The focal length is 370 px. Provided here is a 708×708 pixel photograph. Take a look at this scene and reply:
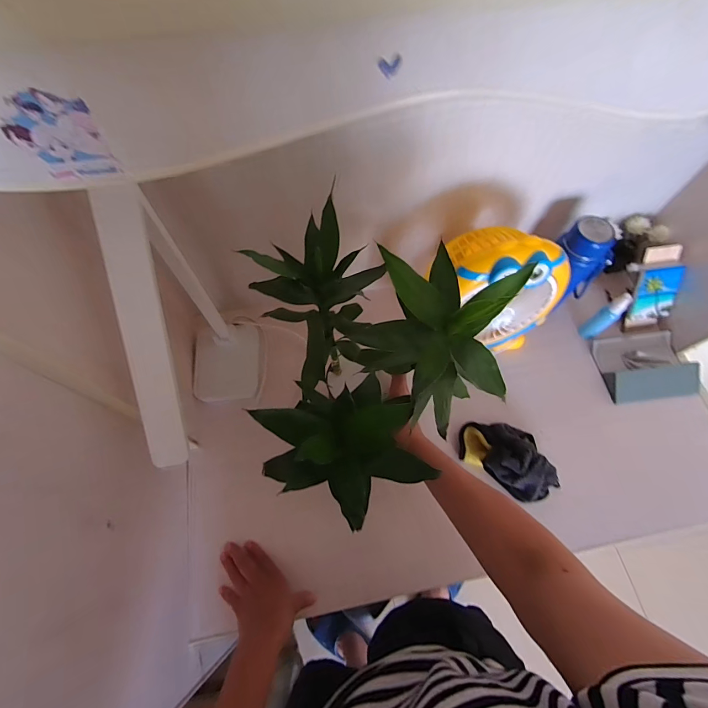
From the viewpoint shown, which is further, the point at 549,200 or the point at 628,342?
the point at 628,342

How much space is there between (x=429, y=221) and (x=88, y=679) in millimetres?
696

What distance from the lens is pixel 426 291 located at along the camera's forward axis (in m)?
0.356

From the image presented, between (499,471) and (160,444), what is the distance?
500 millimetres

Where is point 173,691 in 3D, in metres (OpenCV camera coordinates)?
(-0.226, 0.422, 0.463)

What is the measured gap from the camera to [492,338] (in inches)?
25.68

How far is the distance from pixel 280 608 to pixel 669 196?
0.935m

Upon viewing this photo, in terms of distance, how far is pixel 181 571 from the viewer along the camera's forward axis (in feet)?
1.753

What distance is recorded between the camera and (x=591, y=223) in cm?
59.3

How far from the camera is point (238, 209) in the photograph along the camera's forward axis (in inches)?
20.53

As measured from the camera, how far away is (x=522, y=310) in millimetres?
632

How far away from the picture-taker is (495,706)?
261mm

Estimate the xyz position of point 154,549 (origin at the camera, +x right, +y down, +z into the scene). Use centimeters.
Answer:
(-25.0, 24.5, 46.3)

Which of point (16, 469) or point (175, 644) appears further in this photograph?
point (175, 644)

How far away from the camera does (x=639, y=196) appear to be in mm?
681

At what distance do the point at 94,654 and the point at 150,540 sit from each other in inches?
5.05

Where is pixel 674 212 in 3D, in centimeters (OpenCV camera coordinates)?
(59.6, -26.4, 68.8)

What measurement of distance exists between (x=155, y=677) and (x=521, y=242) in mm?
697

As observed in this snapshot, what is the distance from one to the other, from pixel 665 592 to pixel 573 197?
1508 mm

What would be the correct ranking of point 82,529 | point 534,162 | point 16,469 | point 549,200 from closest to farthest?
point 16,469 < point 82,529 < point 534,162 < point 549,200

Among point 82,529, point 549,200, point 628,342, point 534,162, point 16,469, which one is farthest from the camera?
point 628,342

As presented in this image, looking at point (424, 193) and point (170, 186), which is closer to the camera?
point (170, 186)

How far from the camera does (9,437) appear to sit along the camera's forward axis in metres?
0.294
